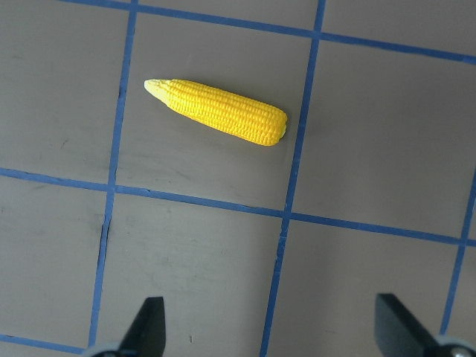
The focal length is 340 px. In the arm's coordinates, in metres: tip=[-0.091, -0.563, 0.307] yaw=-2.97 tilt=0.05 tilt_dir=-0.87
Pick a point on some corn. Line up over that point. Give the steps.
Corn: pixel (224, 113)
Spot straight below the gripper: (254, 207)
Offset right in the image ≈ -0.037 m
Offset up in the image ≈ 0.120 m
Image right, in the arm's axes = (cos(yaw), sin(yaw)) = (cos(-2.97), sin(-2.97)) = (-0.985, -0.171)
Image up, in the arm's axes = (-sin(yaw), cos(yaw)) = (0.171, -0.985)
Move = offset right × image right + offset up × image up = -0.037 × (-0.985, -0.171) + 0.120 × (0.171, -0.985) = (0.057, -0.112) m
New position = tip + move = (-0.091, -0.563) + (0.057, -0.112) = (-0.034, -0.675) m
Distance to move = √(0.057² + (-0.112)²) = 0.126 m
Lined up before the move (within 0.02 m)? 0.126 ≥ 0.02, so no
